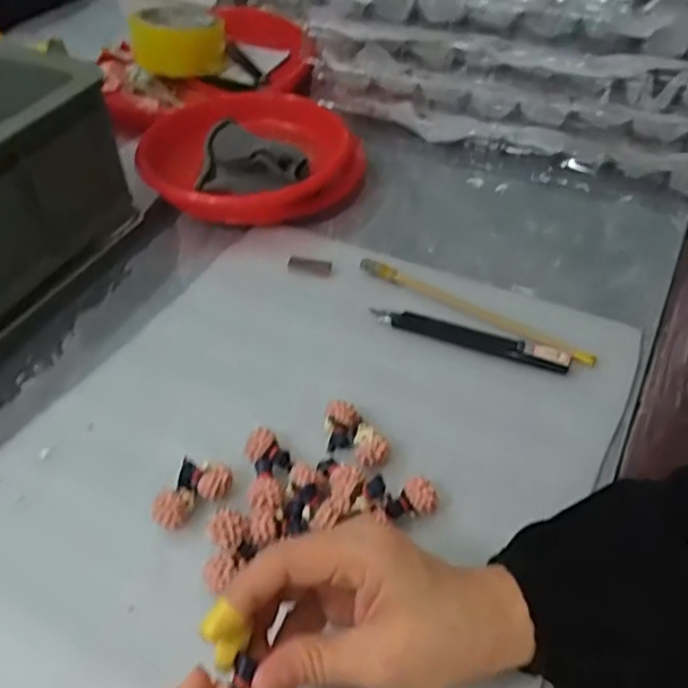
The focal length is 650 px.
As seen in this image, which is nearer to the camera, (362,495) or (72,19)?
(362,495)

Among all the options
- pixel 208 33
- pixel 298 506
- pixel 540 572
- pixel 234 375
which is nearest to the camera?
pixel 540 572

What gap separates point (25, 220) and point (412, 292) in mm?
281

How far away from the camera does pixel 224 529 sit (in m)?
0.336

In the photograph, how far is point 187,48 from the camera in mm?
709

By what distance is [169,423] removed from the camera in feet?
1.367

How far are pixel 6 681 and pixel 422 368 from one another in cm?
28.5

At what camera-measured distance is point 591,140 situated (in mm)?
553

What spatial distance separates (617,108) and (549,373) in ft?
0.823

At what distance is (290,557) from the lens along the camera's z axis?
25.8 cm

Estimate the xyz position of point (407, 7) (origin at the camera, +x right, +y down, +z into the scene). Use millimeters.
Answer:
(56, -295, 572)

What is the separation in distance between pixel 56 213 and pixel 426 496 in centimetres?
33.9

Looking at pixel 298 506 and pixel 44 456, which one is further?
pixel 44 456

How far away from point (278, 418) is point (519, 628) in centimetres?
19.8

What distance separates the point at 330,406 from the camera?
1.296 ft

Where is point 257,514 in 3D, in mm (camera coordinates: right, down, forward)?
(-46, 91, 348)

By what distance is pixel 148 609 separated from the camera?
13.11 inches

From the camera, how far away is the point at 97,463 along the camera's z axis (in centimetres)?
39.4

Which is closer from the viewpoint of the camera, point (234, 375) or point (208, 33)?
point (234, 375)

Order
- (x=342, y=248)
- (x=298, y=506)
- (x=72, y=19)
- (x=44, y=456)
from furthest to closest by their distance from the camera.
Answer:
(x=72, y=19) > (x=342, y=248) > (x=44, y=456) > (x=298, y=506)

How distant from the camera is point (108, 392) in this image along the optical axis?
437 millimetres

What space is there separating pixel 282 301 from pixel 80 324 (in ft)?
0.497

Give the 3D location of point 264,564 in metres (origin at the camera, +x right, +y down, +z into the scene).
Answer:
(-0.031, 0.086, 0.257)
